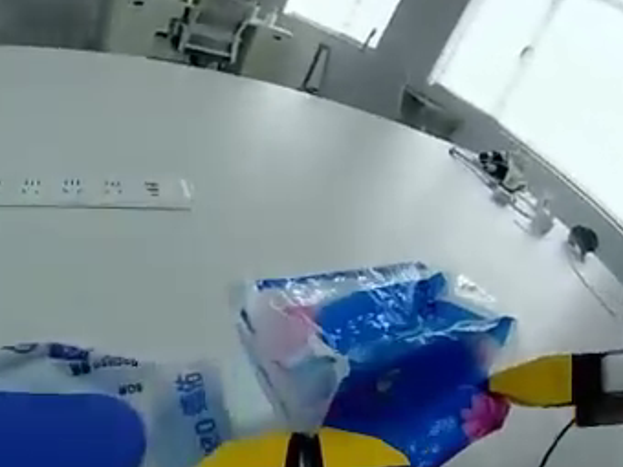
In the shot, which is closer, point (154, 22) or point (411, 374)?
point (411, 374)

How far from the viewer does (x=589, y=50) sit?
5.325 feet

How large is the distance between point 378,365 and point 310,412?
39 mm

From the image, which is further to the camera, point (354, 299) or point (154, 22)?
point (154, 22)

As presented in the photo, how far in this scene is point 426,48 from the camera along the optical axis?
2457 mm

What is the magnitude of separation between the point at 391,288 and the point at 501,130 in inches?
89.32

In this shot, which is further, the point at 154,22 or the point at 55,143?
the point at 154,22

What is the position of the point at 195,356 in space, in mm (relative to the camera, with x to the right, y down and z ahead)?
(-77, 80, 238)

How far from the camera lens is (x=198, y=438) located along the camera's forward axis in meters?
0.173

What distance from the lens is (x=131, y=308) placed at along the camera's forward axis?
0.802ft

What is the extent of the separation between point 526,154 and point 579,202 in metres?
0.421

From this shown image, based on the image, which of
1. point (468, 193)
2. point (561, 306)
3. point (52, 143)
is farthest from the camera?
point (468, 193)

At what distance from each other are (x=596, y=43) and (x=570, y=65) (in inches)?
9.32

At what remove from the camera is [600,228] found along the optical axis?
5.326 ft

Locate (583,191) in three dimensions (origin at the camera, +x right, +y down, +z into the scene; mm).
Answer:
(1475, -253, 1710)

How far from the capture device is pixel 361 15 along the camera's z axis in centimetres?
303.9

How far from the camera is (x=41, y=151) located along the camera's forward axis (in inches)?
13.33

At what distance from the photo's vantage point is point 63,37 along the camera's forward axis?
30.11 inches

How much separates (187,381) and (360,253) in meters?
0.275

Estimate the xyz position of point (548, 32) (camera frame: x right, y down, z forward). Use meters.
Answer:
(1.451, -1.263, 1.805)

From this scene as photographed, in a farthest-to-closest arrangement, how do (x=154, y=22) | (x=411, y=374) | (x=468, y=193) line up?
(x=154, y=22), (x=468, y=193), (x=411, y=374)

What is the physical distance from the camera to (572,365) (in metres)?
0.159

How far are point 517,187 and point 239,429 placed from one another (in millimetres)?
1403
